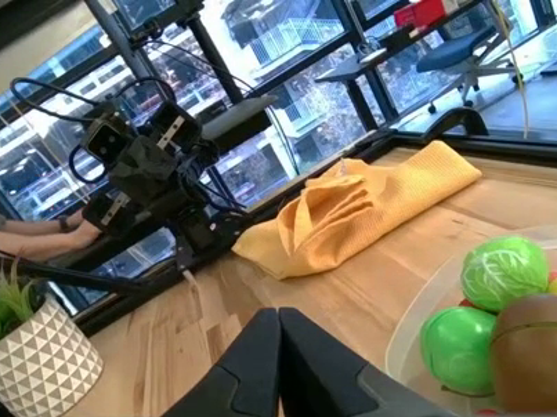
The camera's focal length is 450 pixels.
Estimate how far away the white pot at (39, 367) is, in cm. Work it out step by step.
Real size ≈ 12.1 cm
Edges: (11, 332), (70, 406)
Size in the image = √((70 - 11)² + (406 - 332)²) = 95 px
Depth = focal length × real size / size in the image = 450 × 12.1 / 95 = 57.3 cm
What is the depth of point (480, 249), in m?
0.281
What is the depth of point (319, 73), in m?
3.737
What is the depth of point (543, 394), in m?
0.204
